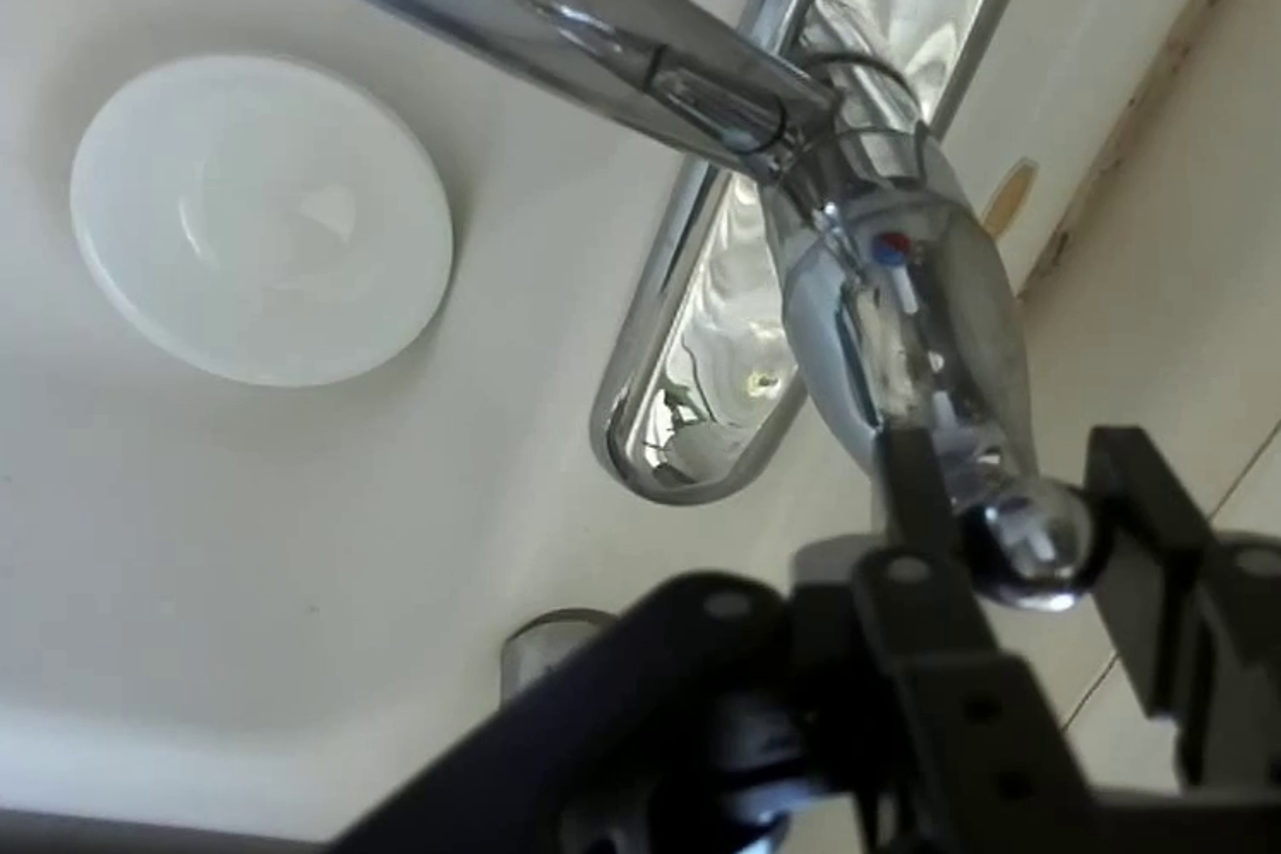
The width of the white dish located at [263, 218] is 13.9 cm.
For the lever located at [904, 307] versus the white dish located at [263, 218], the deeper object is the white dish.
